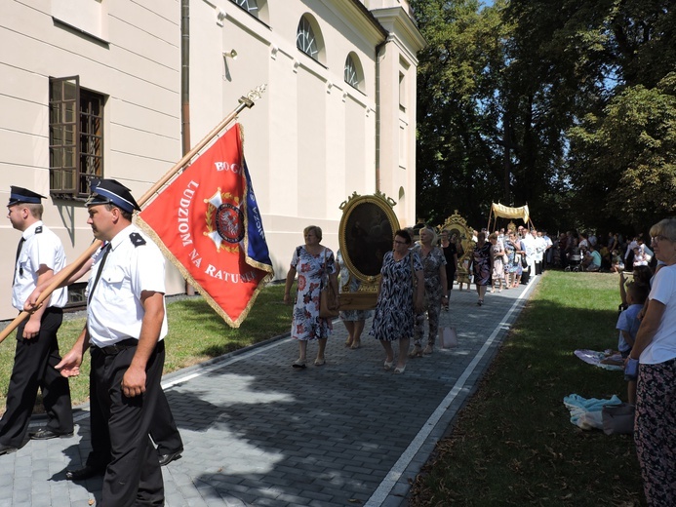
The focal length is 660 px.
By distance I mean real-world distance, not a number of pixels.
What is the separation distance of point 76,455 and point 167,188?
2268mm

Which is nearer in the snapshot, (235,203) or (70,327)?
(235,203)

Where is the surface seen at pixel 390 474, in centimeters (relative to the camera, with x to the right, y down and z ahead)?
(40, 168, 505)

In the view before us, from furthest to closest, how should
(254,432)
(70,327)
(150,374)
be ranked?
1. (70,327)
2. (254,432)
3. (150,374)

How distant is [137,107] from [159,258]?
38.5ft

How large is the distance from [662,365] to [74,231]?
1139 cm

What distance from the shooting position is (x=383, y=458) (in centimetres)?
540

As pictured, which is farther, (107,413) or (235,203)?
(235,203)

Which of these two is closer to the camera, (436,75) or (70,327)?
(70,327)

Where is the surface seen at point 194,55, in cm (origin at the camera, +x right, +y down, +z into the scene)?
(-357, -494, 1653)

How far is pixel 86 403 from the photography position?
6859 millimetres

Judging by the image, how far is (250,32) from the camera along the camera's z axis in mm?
19562

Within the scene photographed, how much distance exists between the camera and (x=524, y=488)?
4777 mm

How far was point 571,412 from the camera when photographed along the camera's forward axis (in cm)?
660

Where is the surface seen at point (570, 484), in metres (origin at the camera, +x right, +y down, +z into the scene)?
(1.71, 1.70, 4.89)

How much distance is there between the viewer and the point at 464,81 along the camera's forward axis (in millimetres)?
40656

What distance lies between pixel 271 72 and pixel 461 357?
45.1 ft

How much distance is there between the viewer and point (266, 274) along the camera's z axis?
20.3ft

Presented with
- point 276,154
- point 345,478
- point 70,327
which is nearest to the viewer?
point 345,478

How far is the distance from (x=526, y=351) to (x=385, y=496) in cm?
584

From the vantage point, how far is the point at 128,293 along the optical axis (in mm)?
3918

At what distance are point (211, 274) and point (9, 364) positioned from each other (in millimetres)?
4052

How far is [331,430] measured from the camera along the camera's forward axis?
609 cm
